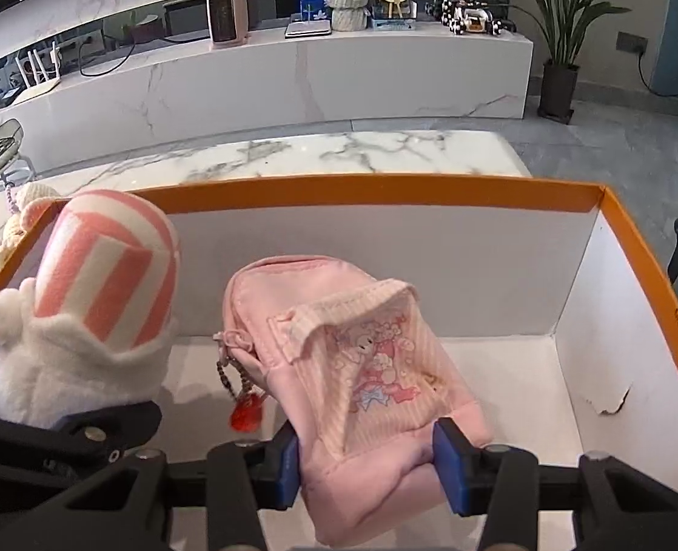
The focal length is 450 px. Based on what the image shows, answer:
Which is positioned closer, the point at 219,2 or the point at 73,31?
the point at 219,2

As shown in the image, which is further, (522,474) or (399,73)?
(399,73)

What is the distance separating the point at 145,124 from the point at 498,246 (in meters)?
1.492

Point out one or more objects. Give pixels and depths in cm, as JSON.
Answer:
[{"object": "pink pouch", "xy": [357, 369], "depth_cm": 13.3}]

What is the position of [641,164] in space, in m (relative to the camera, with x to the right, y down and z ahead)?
(1.000, -0.400, 1.256)

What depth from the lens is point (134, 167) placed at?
47.8 centimetres

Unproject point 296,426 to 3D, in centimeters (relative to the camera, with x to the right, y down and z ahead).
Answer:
(-1.2, 4.0, 11.6)

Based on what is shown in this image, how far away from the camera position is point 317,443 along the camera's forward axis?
11.6 cm

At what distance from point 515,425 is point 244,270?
16.2 centimetres

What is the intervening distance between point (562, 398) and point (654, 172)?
4.671 ft

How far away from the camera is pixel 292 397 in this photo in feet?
0.392

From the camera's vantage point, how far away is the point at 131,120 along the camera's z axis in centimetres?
138.5

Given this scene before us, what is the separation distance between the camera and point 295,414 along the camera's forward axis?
0.117 metres

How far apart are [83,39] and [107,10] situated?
0.467 feet

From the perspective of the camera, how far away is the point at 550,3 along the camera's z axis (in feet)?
4.134

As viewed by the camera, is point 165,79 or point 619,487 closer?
point 619,487

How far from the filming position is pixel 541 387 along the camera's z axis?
0.234 metres

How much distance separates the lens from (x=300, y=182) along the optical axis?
0.200m
